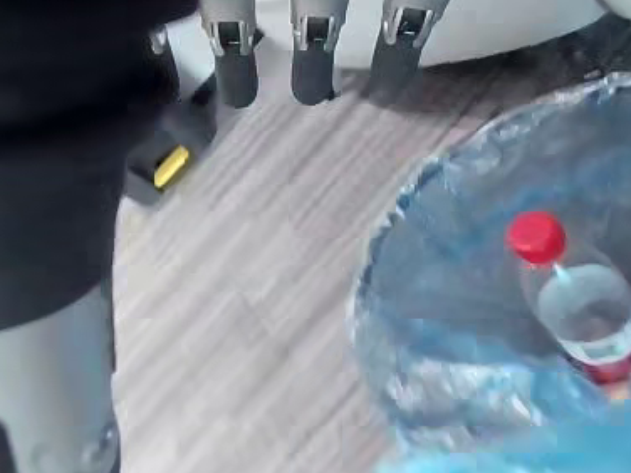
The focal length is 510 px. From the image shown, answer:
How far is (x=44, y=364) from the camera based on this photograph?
12.1 cm

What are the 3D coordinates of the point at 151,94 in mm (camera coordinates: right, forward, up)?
(-20, 61, 18)

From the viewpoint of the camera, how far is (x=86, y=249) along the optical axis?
108mm

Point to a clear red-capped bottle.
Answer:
(576, 311)

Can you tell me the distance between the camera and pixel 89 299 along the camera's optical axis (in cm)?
12.0

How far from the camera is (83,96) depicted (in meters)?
0.054

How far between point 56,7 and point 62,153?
0.66 inches

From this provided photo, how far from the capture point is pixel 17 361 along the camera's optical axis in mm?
116

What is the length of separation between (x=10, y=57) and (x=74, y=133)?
0.011m

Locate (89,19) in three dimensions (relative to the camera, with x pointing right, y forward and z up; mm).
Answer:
(-23, 48, 22)

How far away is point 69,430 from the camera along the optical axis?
137 millimetres

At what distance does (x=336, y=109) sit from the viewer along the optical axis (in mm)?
881

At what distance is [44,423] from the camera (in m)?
0.131
